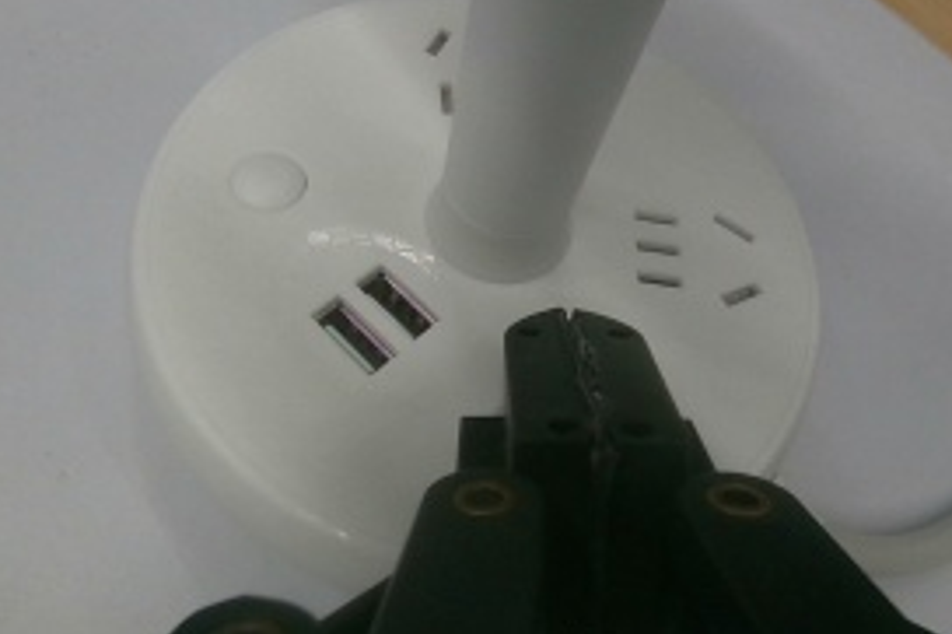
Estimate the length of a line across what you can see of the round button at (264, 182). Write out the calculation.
Real size ≈ 1.2 cm
Endpoints: (229, 182), (306, 182)
Apparent size = 306 − 229 = 77 px
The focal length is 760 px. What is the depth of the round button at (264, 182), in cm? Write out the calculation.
Depth = focal length × real size / apparent size = 760 × 1.2 / 77 = 11.8 cm
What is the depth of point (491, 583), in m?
0.06
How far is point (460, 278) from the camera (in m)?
0.12
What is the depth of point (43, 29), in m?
0.17
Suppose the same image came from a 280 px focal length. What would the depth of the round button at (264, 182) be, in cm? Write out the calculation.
Depth = focal length × real size / apparent size = 280 × 1.2 / 77 = 4.4 cm
